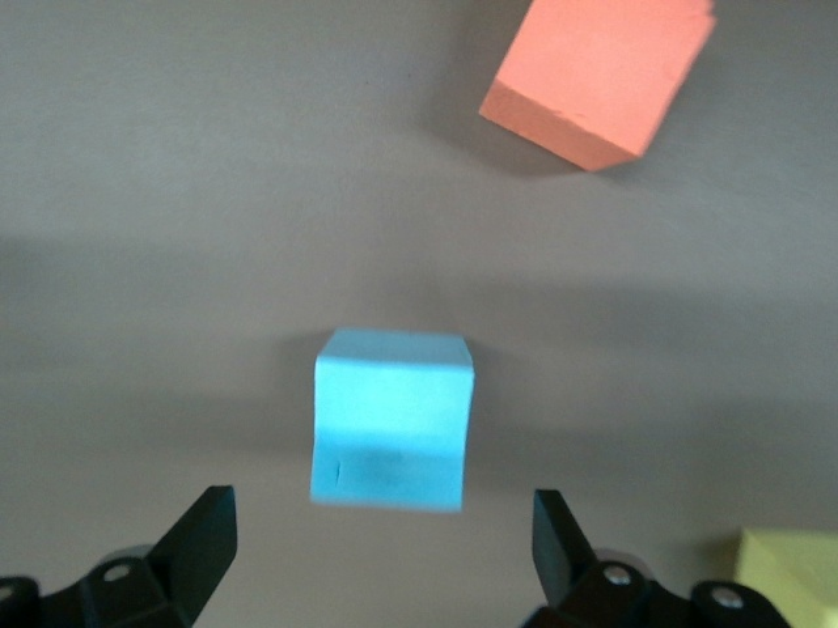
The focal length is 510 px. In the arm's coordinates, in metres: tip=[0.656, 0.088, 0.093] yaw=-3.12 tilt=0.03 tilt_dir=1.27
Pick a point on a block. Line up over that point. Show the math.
Block: at (390, 419)
Going straight down, the gripper lands at: (395, 450)
Error right in the image ~ -0.001 m
Error up in the image ~ 0.014 m
Image right, in the arm's axes = (cos(yaw), sin(yaw)) = (cos(-3.12), sin(-3.12)) = (-1.000, -0.022)
Image up, in the arm's axes = (-sin(yaw), cos(yaw)) = (0.022, -1.000)
Move = error right * image right + error up * image up = -0.001 * (-1.000, -0.022) + 0.014 * (0.022, -1.000) = (0.001, -0.014) m
New position = tip + move = (0.656, 0.088) + (0.001, -0.014) = (0.657, 0.074) m
Length of the move = sqrt(0.001**2 + (-0.014)**2) = 0.014 m
Lined up before moving (within 0.02 m)? 0.014 < 0.02, so yes
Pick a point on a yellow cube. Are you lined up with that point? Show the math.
Yellow cube: at (786, 576)
Going straight down, the gripper lands at: (395, 450)
Error right in the image ~ 0.188 m
Error up in the image ~ -0.082 m
Image right, in the arm's axes = (cos(yaw), sin(yaw)) = (cos(-3.12), sin(-3.12)) = (-1.000, -0.022)
Image up, in the arm's axes = (-sin(yaw), cos(yaw)) = (0.022, -1.000)
Move = error right * image right + error up * image up = 0.188 * (-1.000, -0.022) + (-0.082) * (0.022, -1.000) = (-0.190, 0.078) m
New position = tip + move = (0.656, 0.088) + (-0.190, 0.078) = (0.466, 0.166) m
Length of the move = sqrt((-0.190)**2 + 0.078**2) = 0.205 m
Lined up (within 0.02 m)? 0.205 >= 0.02, so no
